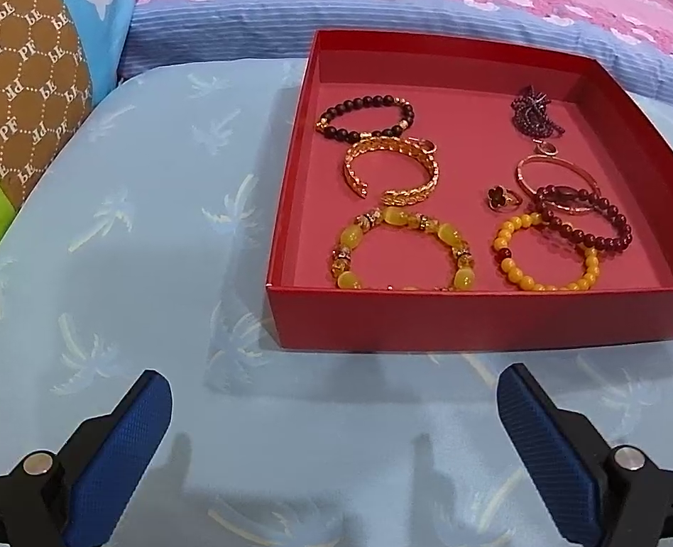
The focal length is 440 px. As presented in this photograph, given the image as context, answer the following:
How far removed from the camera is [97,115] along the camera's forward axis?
0.320 metres

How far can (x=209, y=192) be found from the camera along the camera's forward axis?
0.843ft

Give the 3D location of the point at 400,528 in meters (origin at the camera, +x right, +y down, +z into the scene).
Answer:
(0.025, 0.100, 0.148)

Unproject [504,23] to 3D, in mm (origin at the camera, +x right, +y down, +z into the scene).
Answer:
(172, -250, 366)

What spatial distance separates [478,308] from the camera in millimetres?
158

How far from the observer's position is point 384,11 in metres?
0.371

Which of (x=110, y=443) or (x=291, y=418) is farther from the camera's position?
(x=291, y=418)

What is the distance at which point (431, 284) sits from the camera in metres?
0.214

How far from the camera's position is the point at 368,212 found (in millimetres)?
235

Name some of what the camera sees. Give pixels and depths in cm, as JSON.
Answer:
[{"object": "red tray", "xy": [501, 315], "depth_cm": 16.3}, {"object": "worktop", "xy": [160, 240], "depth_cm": 23.3}]

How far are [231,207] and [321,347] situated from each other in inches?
4.23

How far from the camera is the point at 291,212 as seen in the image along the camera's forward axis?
0.201 meters

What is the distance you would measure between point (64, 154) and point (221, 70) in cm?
15.9

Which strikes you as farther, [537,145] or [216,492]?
[537,145]

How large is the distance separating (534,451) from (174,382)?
0.504 feet

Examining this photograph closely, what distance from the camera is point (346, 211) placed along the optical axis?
24.5 cm

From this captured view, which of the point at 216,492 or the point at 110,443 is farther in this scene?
the point at 216,492

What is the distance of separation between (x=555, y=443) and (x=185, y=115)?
1.067 ft
